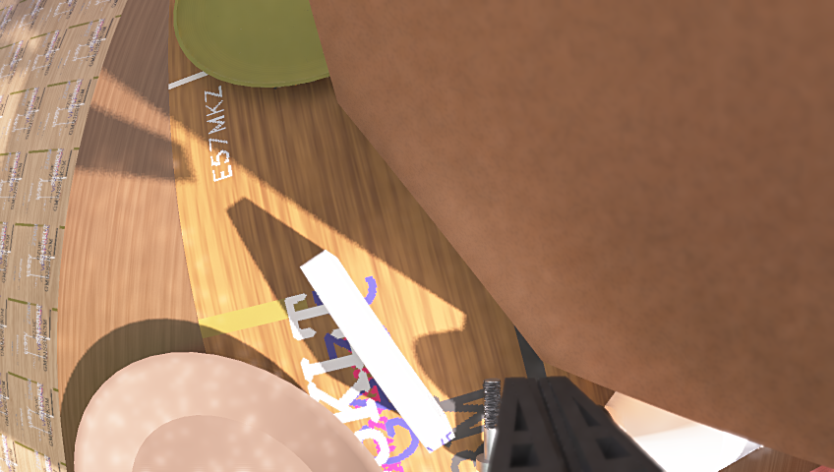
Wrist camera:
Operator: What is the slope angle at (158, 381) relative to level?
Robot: approx. 24°
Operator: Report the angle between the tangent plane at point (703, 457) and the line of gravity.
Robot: approx. 50°
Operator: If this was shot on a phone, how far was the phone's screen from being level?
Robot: approx. 9°
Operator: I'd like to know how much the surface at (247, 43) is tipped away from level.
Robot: approx. 0°
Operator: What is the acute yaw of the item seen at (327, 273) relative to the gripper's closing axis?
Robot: approx. 54°
